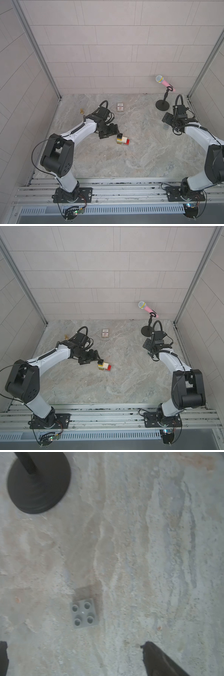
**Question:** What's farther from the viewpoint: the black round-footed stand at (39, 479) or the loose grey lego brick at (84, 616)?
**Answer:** The black round-footed stand is more distant.

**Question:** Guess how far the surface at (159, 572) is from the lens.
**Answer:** I'd say 21.2 centimeters.

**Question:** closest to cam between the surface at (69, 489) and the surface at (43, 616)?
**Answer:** Pretty sure it's the surface at (43, 616).

